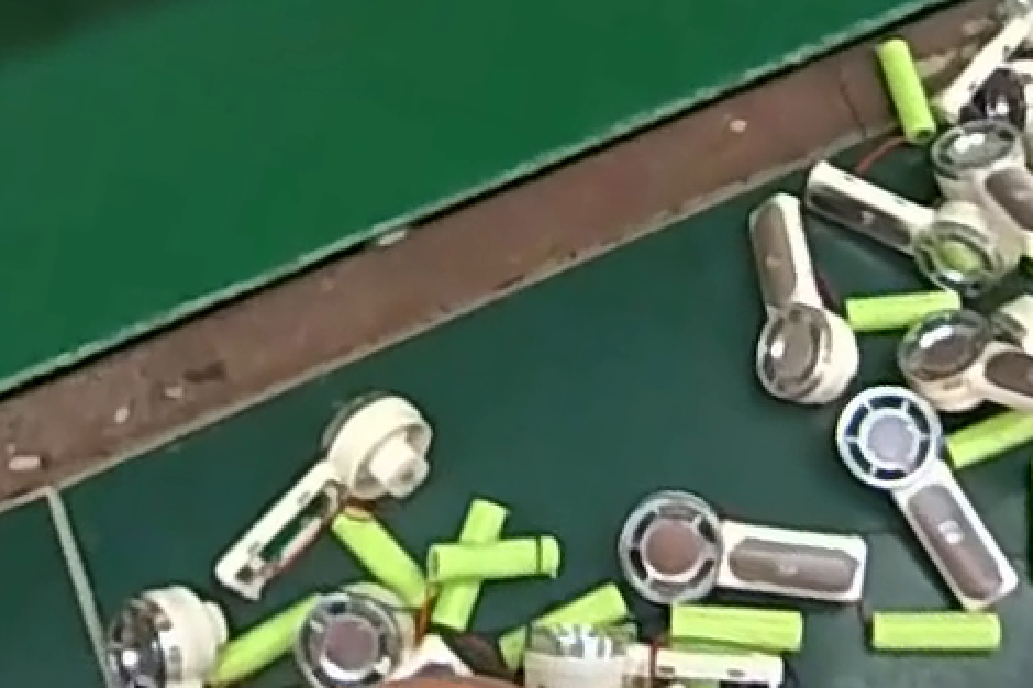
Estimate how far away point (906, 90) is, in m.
0.639
